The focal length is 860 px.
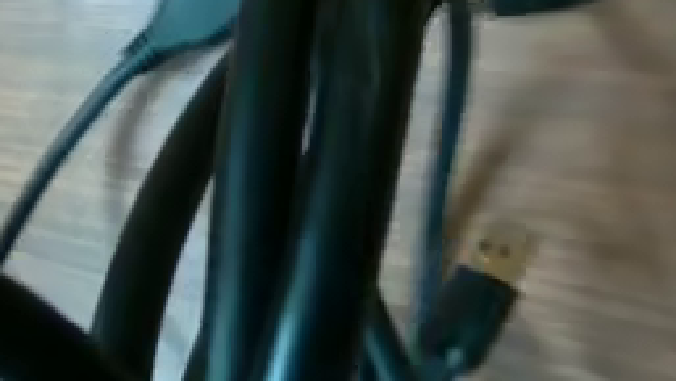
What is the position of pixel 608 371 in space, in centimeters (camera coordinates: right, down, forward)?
(5.9, 4.1, 20.3)

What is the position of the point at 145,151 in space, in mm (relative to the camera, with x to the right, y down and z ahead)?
(-56, -12, 243)

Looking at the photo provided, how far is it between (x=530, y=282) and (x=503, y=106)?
41 millimetres

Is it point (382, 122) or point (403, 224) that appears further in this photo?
point (403, 224)

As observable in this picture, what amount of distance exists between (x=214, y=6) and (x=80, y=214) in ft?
0.275

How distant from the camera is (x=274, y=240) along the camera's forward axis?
6.1 centimetres

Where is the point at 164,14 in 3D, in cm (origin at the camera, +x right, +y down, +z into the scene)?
(-4.7, -4.7, 22.5)

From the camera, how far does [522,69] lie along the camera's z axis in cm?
19.6

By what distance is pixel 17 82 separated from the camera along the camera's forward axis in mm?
258

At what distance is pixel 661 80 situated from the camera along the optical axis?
18.6 cm

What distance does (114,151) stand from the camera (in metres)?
0.248

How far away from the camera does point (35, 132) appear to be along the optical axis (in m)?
0.260

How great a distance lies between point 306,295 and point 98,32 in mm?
202

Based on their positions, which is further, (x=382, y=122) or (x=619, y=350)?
(x=619, y=350)

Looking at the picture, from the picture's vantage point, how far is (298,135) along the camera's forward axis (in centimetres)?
6.4

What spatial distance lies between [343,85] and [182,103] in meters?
0.178

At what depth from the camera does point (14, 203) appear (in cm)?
27.1

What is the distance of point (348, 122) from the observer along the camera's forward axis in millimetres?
62

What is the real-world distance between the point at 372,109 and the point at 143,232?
0.089 feet

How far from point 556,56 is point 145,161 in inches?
4.54
